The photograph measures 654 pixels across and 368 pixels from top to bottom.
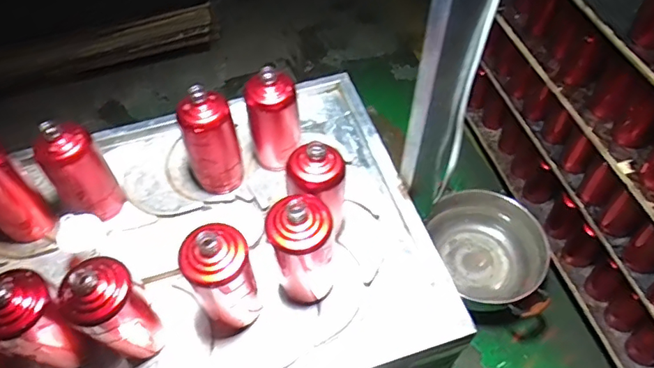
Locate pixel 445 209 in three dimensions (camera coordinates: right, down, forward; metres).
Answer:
(0.361, 0.078, 1.565)

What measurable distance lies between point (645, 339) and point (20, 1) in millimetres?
2419

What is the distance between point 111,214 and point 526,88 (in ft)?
3.839

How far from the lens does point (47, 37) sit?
6.867 ft

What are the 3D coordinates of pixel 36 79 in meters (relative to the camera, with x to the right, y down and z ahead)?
(-1.186, -0.429, 2.091)

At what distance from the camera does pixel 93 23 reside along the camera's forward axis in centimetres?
217.0

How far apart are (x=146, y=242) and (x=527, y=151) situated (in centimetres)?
120.1

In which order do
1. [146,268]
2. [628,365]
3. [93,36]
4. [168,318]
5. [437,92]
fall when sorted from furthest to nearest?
[93,36]
[628,365]
[146,268]
[168,318]
[437,92]

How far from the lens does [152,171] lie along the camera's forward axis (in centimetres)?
90.0

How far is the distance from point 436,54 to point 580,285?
101.6 cm

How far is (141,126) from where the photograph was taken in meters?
0.945

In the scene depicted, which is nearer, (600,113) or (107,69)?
(600,113)

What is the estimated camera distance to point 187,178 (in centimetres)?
87.4

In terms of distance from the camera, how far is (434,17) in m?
0.580

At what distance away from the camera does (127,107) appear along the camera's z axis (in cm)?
223.6

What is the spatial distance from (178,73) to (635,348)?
193.3 centimetres

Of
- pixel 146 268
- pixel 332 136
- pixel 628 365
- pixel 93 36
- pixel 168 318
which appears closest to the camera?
pixel 168 318

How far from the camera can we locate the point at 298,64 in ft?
8.500

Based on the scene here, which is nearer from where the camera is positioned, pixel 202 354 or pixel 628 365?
pixel 202 354

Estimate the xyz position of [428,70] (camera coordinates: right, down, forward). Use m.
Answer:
(0.127, -0.142, 0.641)

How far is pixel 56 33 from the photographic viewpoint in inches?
83.52

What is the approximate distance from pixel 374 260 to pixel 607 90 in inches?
31.27
